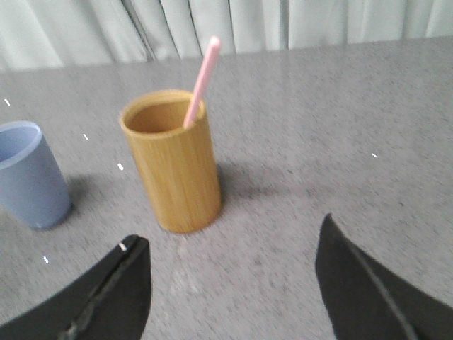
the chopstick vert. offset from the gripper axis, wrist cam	up 1.3 in
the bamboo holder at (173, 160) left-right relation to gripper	left
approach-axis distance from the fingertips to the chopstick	7.2 in
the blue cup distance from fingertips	12.5 in
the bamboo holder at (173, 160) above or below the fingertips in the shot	above
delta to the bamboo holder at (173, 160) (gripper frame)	left 2.0 in, down 1.5 in and forward 7.8 in
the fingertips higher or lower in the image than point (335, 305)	higher
